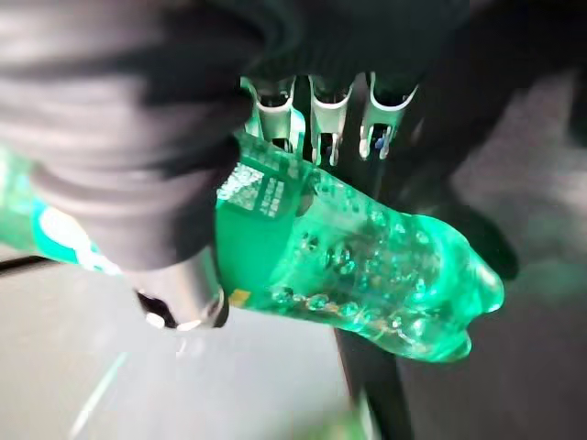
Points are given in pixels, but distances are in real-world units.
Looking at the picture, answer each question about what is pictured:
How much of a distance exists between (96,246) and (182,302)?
0.026 meters

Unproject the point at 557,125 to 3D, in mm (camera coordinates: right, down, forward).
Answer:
(116, -45, 120)

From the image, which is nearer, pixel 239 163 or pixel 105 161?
pixel 105 161

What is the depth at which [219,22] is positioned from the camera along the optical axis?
4.4cm

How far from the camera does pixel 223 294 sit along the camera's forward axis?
0.307 ft

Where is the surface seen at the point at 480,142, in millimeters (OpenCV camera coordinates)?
(104, -48, 151)

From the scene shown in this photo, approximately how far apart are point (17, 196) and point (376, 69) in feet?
0.368

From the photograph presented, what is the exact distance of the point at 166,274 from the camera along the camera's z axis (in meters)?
0.070

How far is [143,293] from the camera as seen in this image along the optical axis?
0.252ft

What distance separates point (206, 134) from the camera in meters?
0.052

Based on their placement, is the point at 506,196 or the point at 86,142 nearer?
the point at 86,142

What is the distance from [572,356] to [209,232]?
168mm

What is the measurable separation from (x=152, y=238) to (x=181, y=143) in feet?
0.075

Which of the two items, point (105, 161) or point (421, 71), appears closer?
point (105, 161)

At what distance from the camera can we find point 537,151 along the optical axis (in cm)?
12.8

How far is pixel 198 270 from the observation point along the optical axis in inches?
2.90

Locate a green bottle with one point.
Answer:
[348,267]

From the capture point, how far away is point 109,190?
0.053m
